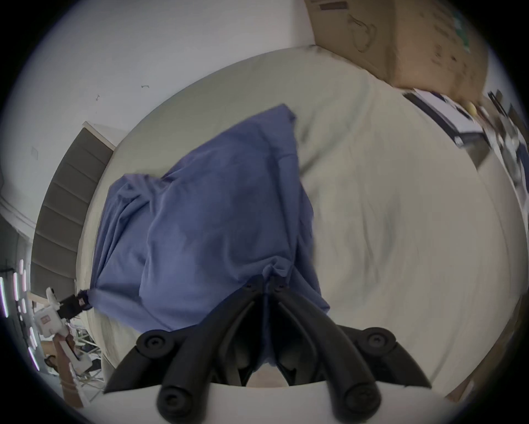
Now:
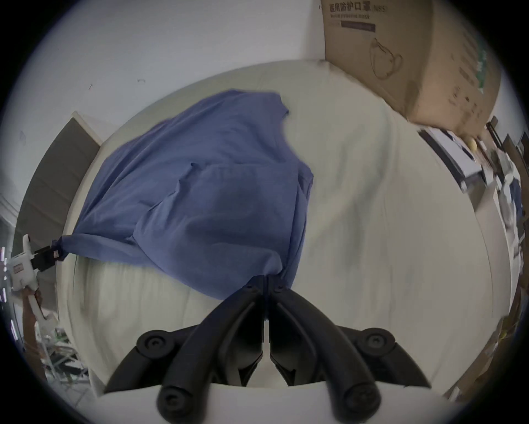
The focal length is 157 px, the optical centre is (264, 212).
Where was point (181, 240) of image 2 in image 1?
[170, 202]
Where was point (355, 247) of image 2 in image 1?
[315, 192]
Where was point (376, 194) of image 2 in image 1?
[341, 145]
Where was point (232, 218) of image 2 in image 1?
[207, 179]
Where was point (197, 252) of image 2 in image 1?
[180, 209]
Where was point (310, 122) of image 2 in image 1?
[283, 98]
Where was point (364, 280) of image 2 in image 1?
[326, 224]
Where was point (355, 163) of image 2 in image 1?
[321, 122]
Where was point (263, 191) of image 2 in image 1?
[233, 155]
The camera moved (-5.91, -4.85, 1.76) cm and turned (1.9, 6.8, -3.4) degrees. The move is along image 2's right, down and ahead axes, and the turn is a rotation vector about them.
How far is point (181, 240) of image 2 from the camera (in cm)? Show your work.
In image 1: (170, 202)
Lens distortion: too large to triangulate
Depth by eye ≈ 16.3 cm
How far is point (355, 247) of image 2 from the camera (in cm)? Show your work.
In image 1: (315, 192)
Lens distortion: too large to triangulate
Depth by eye ≈ 14.1 cm
